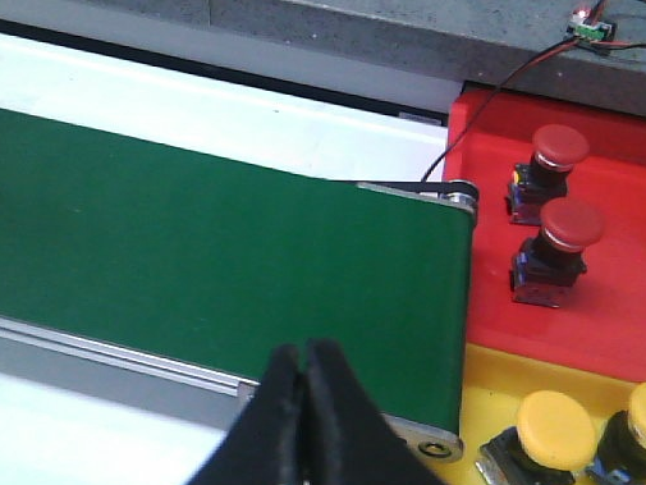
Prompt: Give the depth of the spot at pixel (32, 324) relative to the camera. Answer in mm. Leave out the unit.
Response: 322

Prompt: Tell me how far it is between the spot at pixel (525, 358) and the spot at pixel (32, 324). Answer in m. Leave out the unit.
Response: 0.276

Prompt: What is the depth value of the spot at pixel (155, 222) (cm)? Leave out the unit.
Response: 36.9

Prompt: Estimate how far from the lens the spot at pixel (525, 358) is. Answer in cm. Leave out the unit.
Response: 38.1

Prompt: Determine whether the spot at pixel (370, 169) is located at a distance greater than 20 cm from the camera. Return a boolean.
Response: True

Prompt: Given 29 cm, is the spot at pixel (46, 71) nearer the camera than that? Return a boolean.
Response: False

